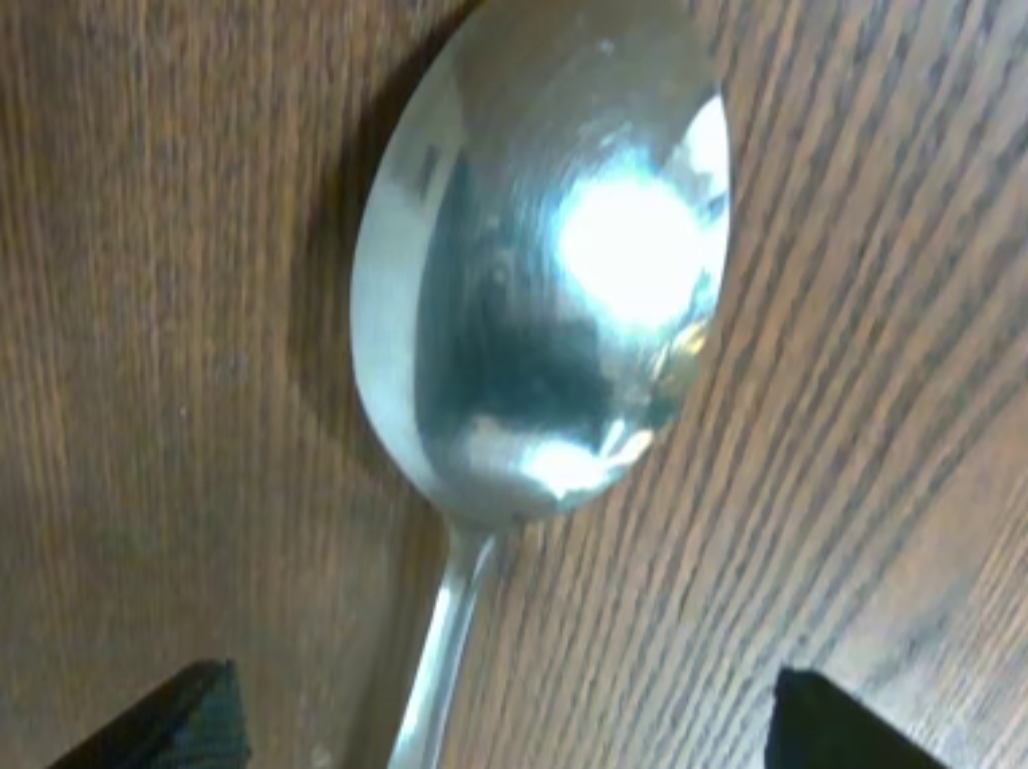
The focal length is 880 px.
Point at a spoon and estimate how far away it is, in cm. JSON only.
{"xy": [547, 283], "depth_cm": 9.9}
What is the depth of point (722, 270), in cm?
10.4
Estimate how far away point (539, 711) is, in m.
0.146
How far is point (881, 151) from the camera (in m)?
0.101
